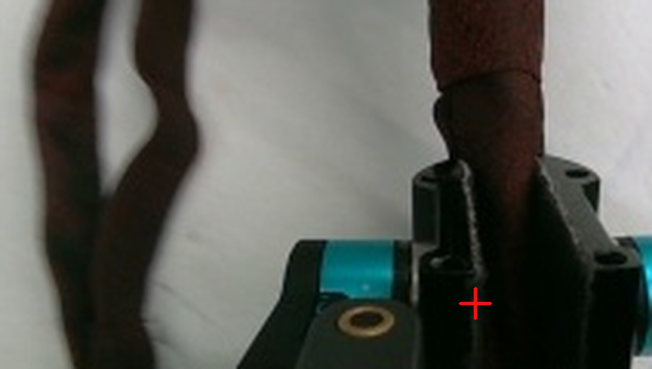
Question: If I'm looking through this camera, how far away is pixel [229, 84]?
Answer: Looks like 14.7cm.

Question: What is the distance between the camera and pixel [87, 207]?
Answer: It's 14.4cm away.

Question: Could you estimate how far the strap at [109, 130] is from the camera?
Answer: About 14.7cm from the camera.

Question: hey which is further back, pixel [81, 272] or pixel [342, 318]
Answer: Probably pixel [81, 272].

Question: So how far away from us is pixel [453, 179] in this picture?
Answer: Looks like 8.6cm.

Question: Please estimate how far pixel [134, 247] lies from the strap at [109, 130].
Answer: Straight line: 2.5cm.

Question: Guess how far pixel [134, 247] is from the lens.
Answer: The camera is 14.2cm from pixel [134, 247].

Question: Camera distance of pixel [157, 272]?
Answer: I'd estimate 14.0cm.

